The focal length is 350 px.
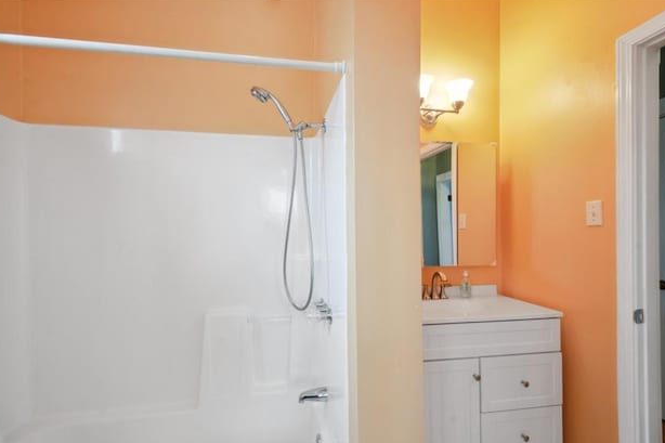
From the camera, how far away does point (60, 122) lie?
1669 millimetres

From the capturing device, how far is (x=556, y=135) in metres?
1.76

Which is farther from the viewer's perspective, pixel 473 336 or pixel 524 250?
pixel 524 250

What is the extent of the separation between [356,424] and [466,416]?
77cm

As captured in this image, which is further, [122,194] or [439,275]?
[439,275]

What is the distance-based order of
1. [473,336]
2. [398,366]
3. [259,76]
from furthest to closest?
[259,76] > [473,336] > [398,366]

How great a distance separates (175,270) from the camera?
5.71ft

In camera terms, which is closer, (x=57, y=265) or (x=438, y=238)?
(x=57, y=265)

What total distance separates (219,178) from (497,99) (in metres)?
1.71

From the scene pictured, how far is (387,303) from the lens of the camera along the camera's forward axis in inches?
41.5

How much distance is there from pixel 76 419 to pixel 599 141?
268 cm

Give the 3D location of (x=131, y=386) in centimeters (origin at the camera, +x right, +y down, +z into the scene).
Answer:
(-97, 80, 168)

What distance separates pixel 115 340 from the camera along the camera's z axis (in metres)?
1.67

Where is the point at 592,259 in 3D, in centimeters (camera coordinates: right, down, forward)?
(117, 17, 157)

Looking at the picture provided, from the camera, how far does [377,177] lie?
105 cm

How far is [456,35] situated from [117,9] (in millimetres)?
1840

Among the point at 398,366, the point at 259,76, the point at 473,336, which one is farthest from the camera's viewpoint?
the point at 259,76

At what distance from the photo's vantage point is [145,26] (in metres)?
1.77

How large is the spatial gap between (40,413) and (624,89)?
9.50ft

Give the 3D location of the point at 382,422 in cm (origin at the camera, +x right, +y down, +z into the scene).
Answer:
(15, 61, 104)

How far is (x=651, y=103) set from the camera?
139 cm

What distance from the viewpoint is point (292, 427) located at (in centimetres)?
170

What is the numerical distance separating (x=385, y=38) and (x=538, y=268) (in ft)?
4.92
